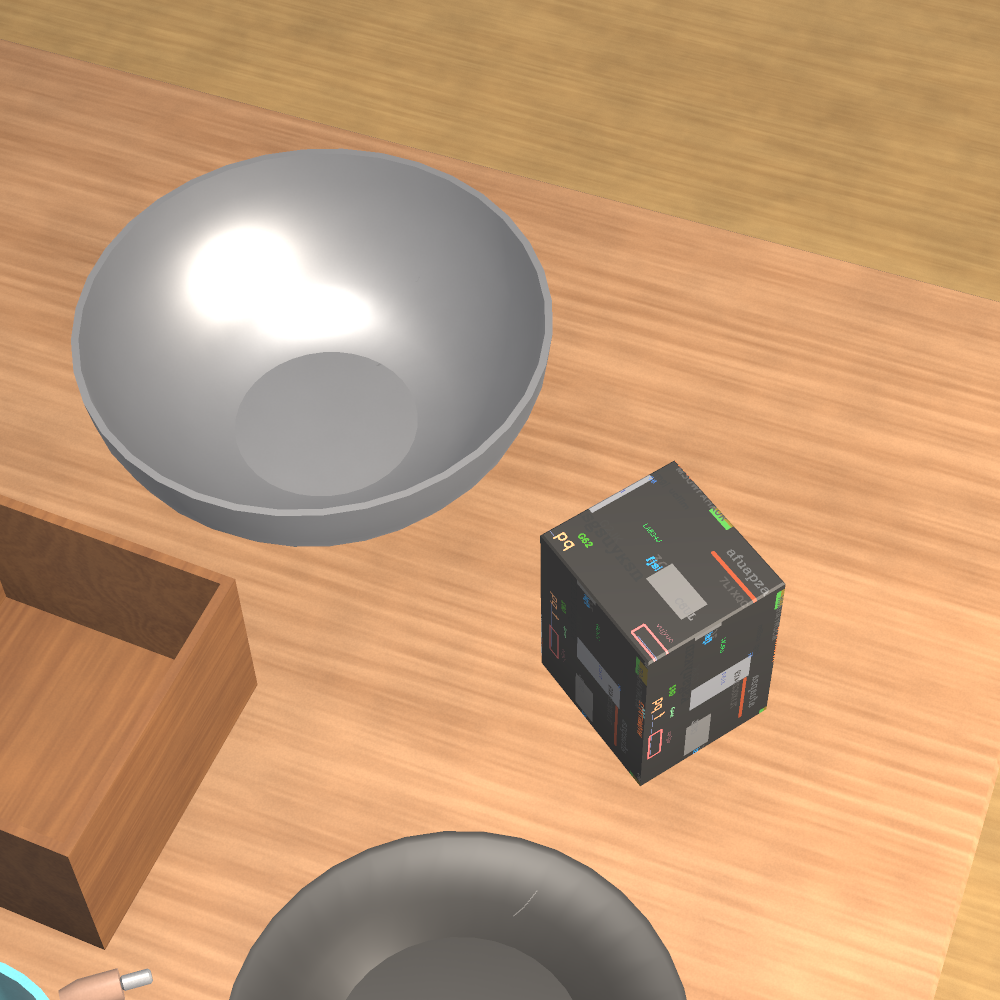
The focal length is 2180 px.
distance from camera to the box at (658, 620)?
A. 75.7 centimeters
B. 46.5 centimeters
A
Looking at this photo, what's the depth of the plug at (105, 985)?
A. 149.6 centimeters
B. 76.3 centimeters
B
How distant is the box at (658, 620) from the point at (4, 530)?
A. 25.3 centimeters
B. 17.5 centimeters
A
